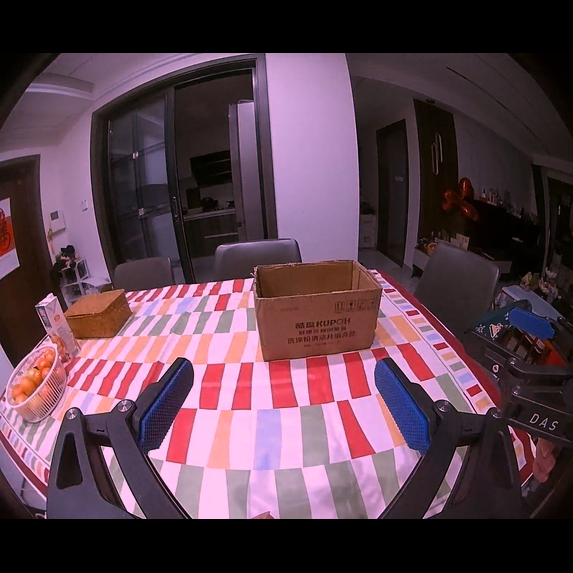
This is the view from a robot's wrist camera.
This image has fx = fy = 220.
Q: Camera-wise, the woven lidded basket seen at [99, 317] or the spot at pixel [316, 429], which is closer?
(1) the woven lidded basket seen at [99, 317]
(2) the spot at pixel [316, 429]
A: 2
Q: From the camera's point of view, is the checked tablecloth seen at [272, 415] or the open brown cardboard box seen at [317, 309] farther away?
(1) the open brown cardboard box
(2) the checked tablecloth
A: 1
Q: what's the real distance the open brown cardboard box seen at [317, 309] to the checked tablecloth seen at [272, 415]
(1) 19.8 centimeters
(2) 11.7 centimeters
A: 1
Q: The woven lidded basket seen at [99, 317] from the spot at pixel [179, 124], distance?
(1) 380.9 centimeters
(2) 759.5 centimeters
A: 1
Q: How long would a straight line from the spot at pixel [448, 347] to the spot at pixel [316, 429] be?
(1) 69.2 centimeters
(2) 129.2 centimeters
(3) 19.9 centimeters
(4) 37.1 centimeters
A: 4
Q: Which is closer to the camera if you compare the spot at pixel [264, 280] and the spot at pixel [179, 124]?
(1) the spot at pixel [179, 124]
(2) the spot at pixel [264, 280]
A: 2
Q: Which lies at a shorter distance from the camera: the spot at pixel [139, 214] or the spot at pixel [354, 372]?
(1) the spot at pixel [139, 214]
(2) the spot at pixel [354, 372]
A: 2
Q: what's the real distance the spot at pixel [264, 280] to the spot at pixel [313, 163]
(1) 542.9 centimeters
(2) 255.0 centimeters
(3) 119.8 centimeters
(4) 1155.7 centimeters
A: 3
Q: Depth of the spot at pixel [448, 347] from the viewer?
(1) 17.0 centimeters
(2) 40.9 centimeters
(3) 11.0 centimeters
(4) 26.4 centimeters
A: 2
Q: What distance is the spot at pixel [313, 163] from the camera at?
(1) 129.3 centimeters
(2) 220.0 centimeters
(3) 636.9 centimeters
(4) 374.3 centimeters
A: 1
